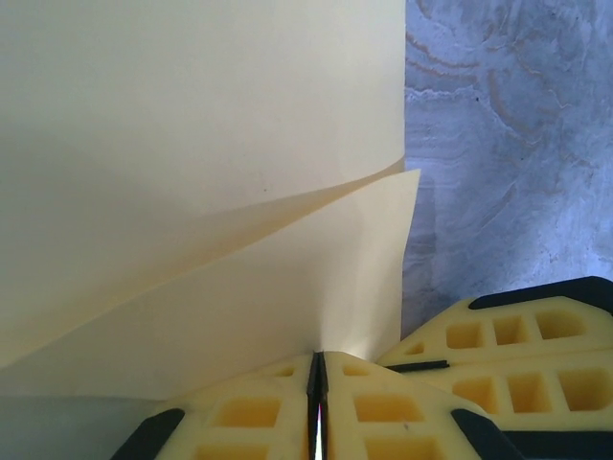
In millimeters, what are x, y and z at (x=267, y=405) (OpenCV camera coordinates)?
(-8, 32, 69)

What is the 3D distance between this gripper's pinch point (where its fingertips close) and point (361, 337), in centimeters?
1.7

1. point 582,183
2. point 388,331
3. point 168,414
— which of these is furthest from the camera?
point 582,183

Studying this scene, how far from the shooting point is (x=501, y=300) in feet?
0.369

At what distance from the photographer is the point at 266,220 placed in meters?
0.071

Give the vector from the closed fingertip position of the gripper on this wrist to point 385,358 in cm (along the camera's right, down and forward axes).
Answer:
(2.1, 0.3, 1.8)

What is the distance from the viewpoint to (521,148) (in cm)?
13.3

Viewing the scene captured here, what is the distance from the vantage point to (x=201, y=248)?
6.4 centimetres

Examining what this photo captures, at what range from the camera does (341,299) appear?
92 mm

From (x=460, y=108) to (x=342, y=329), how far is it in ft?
0.220

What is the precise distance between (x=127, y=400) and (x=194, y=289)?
0.021 meters

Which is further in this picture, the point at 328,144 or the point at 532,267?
the point at 532,267

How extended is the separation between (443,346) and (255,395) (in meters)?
0.061

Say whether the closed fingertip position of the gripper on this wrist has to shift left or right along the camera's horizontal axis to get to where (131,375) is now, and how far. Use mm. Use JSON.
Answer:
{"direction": "left", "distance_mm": 31}

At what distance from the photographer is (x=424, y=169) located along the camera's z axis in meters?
0.100

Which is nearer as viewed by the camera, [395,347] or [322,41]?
[322,41]

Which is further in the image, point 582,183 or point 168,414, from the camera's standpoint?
point 582,183

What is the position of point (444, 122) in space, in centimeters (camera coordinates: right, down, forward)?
(3.5, -2.9, 9.9)

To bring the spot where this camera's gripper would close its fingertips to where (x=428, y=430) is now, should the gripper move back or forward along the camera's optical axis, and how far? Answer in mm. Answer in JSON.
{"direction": "back", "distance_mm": 36}

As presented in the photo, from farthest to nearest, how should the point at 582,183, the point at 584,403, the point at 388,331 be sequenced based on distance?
1. the point at 582,183
2. the point at 388,331
3. the point at 584,403

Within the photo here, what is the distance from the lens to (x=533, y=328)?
99 millimetres

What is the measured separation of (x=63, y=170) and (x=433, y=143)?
83 millimetres

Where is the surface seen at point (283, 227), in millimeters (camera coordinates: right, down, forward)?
(-6, -1, 74)

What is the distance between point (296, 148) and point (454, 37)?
53mm

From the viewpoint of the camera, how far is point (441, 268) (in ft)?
0.399

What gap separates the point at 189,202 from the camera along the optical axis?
6.0 centimetres
